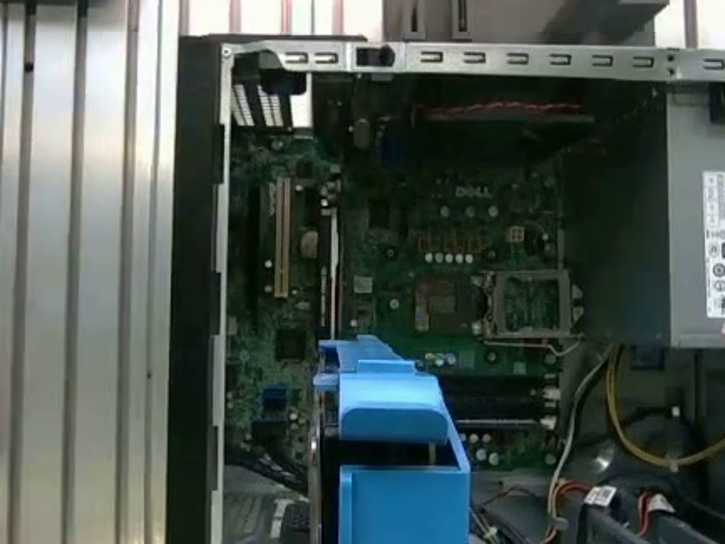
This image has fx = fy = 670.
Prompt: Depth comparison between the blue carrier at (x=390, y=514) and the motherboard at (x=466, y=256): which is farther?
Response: motherboard

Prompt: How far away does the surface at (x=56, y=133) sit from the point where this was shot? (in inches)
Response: 19.6

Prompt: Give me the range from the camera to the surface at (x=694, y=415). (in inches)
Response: 19.9

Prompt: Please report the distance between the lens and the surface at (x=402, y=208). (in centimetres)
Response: 49.3

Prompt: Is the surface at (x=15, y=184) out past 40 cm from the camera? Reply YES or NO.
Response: YES

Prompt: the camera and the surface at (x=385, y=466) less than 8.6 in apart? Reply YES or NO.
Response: YES

